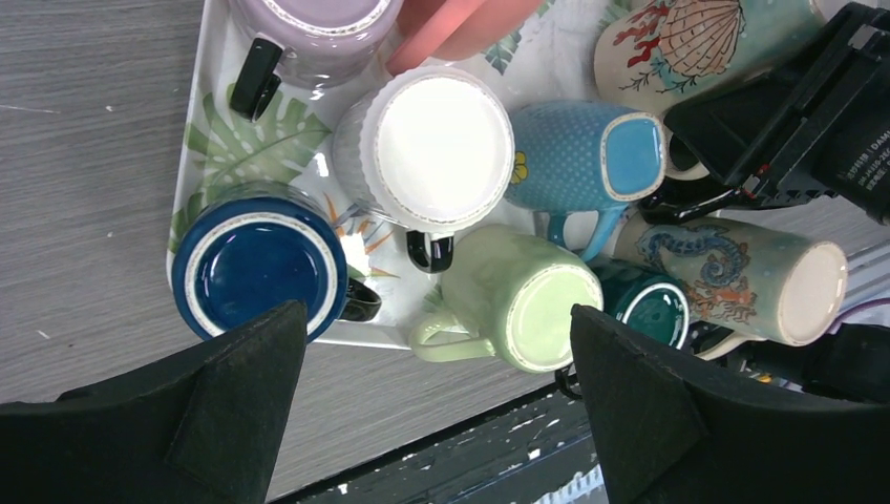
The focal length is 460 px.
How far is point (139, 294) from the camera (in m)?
0.28
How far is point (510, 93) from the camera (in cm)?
34.0
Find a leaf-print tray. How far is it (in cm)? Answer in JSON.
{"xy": [532, 67], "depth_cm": 34.4}
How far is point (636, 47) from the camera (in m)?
0.32
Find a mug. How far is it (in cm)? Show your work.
Position in the image: (260, 257)
Endpoints: (189, 325), (333, 231)
Apparent size = sqrt((333 - 189)^2 + (325 - 231)^2) = 172 px
Real size: about 8.1 cm
Depth = focal length * real size / apparent size = 460 * 8.1 / 172 = 21.7 cm
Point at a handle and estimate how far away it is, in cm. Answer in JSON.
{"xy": [257, 83], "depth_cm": 22.4}
